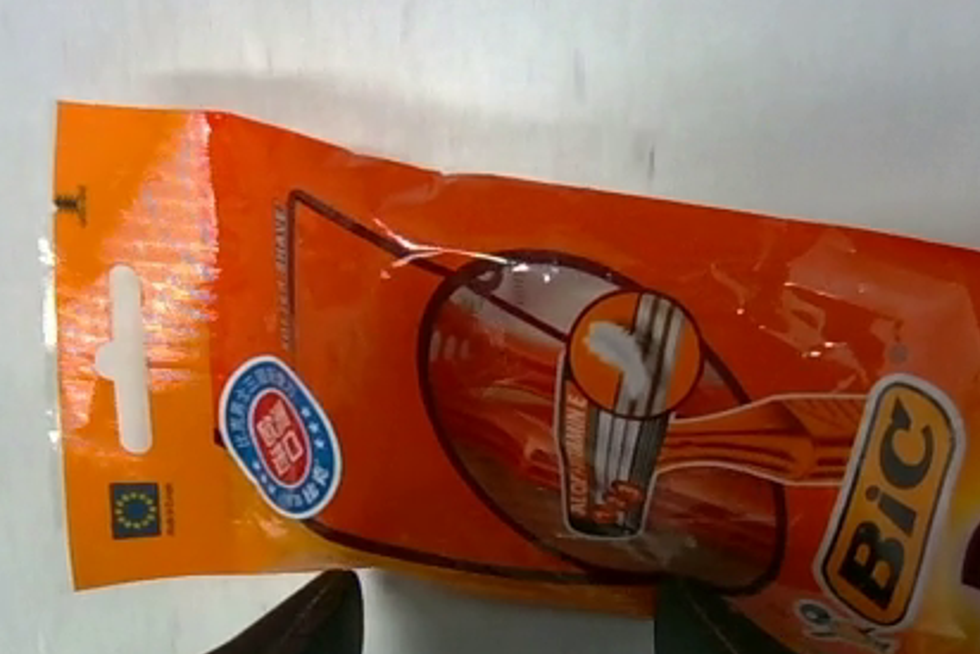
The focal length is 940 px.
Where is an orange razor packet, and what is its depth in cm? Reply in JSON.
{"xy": [971, 472], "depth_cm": 11.4}
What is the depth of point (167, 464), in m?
0.14
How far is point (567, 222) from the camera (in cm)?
12.3
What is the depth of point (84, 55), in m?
0.15
